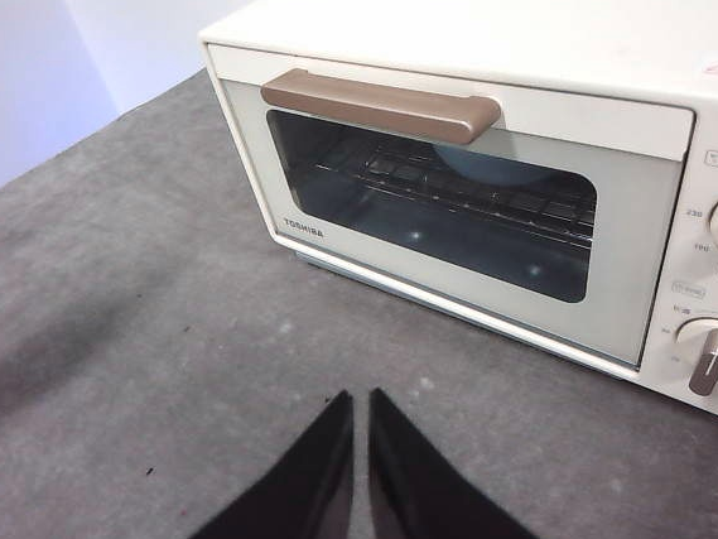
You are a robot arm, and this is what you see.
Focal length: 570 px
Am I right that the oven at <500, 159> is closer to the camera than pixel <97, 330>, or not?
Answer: Yes
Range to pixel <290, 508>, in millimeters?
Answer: Roughly 77 millimeters
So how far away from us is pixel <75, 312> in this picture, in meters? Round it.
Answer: Roughly 0.51 meters
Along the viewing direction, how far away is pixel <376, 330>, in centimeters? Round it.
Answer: Roughly 43 centimeters
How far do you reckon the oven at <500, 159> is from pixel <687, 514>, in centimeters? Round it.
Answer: Roughly 21 centimeters
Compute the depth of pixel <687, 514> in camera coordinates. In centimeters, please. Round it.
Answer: Roughly 30 centimeters
